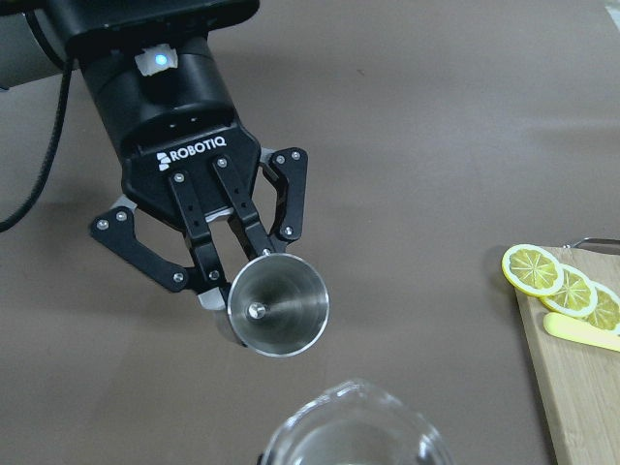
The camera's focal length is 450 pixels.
<question>Which of these two is further from the camera: the surface at (x=17, y=153), the surface at (x=91, y=315)?</question>
<answer>The surface at (x=17, y=153)</answer>
<question>How far does the camera sit from the surface at (x=560, y=307)?</question>
<answer>42.1 cm</answer>
<question>What depth does the camera see the surface at (x=68, y=229) at?</question>
<answer>42.5 cm</answer>
<question>In this picture, how far from the camera is the surface at (x=198, y=383)?</question>
<answer>36.9 cm</answer>
<question>farther from camera: the surface at (x=272, y=60) or the surface at (x=228, y=405)?</question>
<answer>The surface at (x=272, y=60)</answer>
<question>How far apart, point to point, are the surface at (x=91, y=315) and the surface at (x=272, y=60)?</question>
<answer>38.6 cm</answer>
<question>What is the distance between the surface at (x=17, y=153) and the surface at (x=68, y=229), measured point to point?</question>
<answer>11.3 cm</answer>
